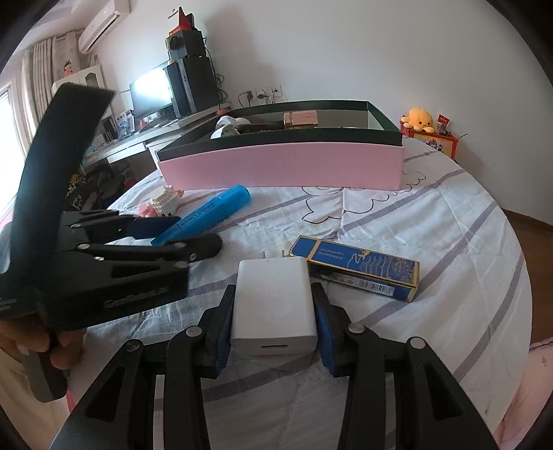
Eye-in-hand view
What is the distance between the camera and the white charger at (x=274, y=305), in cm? 9.5 cm.
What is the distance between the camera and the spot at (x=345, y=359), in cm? 6.4 cm.
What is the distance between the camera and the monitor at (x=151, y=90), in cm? 110.5 cm.
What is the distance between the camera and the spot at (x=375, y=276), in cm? 10.2 cm.
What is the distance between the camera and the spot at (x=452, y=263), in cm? 10.5 cm.
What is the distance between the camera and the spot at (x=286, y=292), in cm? 9.9 cm.
